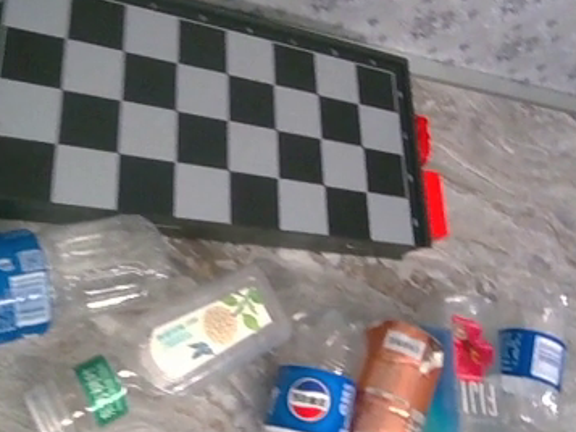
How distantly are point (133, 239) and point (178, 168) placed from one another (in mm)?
71

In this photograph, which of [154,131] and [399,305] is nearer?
[154,131]

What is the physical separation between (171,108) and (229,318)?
0.514 feet

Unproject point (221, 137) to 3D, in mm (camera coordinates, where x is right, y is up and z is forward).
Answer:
(-48, 57, 459)

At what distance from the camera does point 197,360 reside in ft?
1.243

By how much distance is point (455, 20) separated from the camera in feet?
2.043

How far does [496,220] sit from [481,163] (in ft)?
0.196

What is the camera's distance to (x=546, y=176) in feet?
2.245

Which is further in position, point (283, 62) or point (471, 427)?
point (283, 62)

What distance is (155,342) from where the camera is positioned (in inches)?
14.68

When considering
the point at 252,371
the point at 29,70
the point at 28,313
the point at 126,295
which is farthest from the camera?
the point at 252,371

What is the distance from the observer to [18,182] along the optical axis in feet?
1.250

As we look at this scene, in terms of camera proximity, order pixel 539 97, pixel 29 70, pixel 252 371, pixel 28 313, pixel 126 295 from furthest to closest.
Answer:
pixel 539 97, pixel 252 371, pixel 29 70, pixel 126 295, pixel 28 313

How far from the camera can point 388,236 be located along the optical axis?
503 millimetres

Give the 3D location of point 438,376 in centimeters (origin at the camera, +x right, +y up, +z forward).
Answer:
(11.0, -11.8, 47.1)

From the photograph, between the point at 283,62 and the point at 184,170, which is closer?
the point at 184,170

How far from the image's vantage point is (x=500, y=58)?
69.9 centimetres

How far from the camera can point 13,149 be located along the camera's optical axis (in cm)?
38.6

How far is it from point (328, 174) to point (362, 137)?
52 mm

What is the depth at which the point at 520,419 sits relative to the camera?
50.7 centimetres

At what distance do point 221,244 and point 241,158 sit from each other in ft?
0.219

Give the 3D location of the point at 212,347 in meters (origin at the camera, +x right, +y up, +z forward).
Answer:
(-0.046, -0.080, 0.385)

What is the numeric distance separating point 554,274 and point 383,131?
0.822 feet
